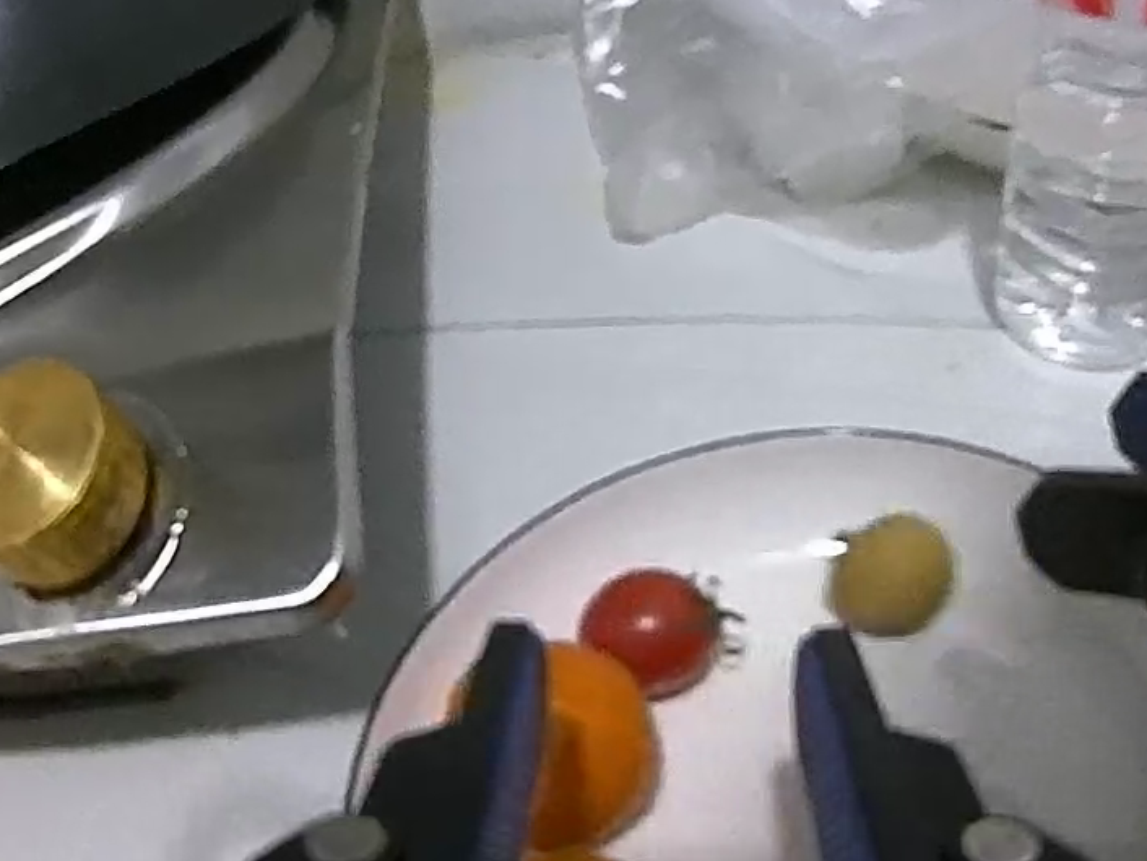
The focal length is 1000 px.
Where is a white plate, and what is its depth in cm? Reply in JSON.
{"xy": [1123, 726], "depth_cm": 18.3}
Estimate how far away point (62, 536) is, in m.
0.147
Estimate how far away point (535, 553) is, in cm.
20.7
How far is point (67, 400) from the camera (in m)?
0.152
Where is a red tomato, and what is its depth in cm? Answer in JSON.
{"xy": [653, 624], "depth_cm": 19.2}
